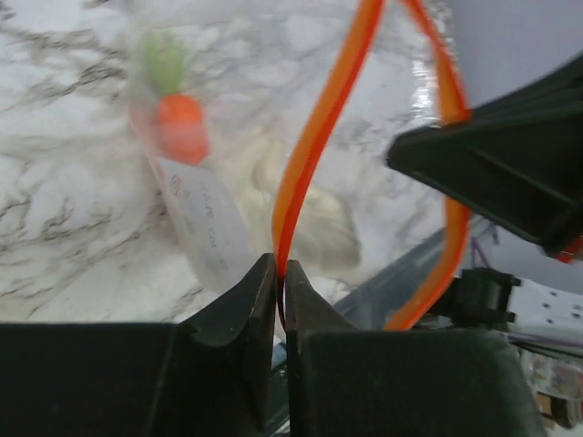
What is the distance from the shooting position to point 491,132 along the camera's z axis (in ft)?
0.490

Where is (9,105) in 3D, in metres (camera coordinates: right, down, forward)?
(-0.202, -0.084, 0.250)

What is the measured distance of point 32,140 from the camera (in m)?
0.259

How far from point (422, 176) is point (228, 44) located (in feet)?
0.921

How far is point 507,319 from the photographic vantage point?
444 millimetres

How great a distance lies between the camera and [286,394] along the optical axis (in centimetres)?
41.3

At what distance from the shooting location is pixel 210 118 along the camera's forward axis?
1.147ft

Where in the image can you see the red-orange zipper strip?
(321, 137)

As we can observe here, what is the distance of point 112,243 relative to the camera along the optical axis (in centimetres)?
29.4

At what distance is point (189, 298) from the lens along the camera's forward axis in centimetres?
33.8

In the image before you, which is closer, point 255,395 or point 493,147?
point 255,395

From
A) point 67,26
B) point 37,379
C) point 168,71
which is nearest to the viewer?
point 37,379

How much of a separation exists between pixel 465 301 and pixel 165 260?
0.390 metres

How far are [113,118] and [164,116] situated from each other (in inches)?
1.63

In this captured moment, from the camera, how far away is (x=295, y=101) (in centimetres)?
41.8

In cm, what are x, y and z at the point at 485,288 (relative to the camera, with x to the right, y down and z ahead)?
(25.5, 8.7, 47.0)

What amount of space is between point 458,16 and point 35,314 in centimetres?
78.5

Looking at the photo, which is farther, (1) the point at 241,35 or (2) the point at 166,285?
(1) the point at 241,35
